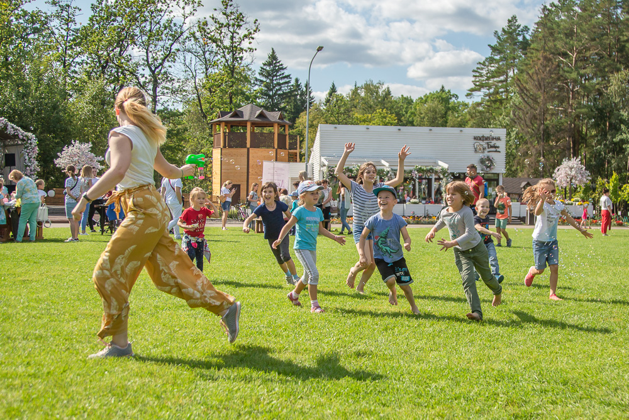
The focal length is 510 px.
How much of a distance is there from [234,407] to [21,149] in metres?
33.5

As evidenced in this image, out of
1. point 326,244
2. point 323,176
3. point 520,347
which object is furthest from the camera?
point 323,176

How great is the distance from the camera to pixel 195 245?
795 cm

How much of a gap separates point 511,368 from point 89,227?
16.2 metres

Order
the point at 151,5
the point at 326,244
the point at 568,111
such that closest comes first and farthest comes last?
1. the point at 326,244
2. the point at 151,5
3. the point at 568,111

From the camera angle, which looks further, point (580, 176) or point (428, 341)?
point (580, 176)

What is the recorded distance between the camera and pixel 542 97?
5028 cm

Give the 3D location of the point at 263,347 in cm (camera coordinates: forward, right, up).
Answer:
(459, -46, -122)

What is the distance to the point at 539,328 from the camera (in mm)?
5449

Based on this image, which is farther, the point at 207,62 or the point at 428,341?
the point at 207,62

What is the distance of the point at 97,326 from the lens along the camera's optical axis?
5.12 meters

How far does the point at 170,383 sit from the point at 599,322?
4.72 metres

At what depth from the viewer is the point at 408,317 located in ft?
19.2

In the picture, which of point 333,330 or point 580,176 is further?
point 580,176

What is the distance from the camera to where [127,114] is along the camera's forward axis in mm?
4148

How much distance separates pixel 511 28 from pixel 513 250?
63.6 m

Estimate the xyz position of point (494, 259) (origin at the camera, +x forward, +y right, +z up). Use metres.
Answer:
(8.34, 2.91, -0.81)

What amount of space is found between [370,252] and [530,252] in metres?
7.93

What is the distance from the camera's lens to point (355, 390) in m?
3.64

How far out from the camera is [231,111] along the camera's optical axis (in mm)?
42875

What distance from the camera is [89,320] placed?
5.34 m

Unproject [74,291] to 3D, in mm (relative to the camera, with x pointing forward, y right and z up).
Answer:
(6855, -3195, -1080)

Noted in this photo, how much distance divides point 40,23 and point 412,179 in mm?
34056
